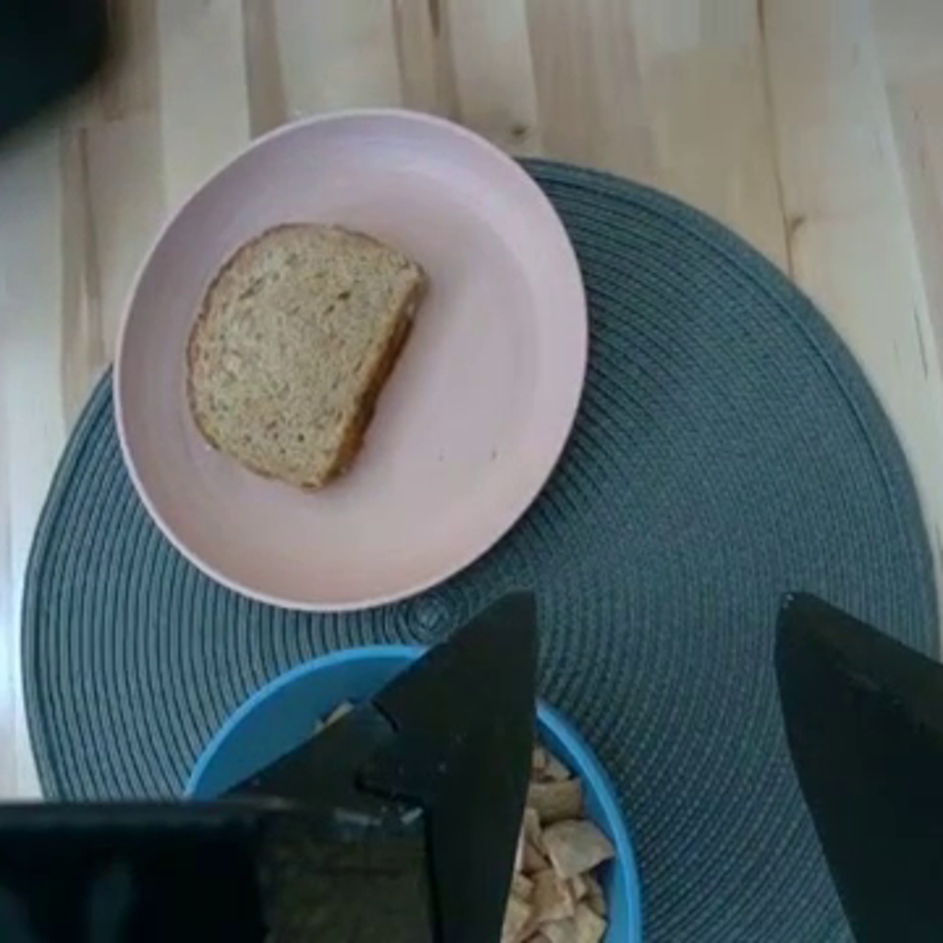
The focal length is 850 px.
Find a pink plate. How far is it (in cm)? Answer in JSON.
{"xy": [349, 546], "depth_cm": 32.9}
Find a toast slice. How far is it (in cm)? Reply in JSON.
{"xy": [315, 292], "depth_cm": 33.4}
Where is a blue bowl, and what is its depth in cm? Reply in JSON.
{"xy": [273, 721], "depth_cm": 27.4}
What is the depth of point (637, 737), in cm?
30.7
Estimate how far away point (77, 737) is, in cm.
35.5
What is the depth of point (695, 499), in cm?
31.4
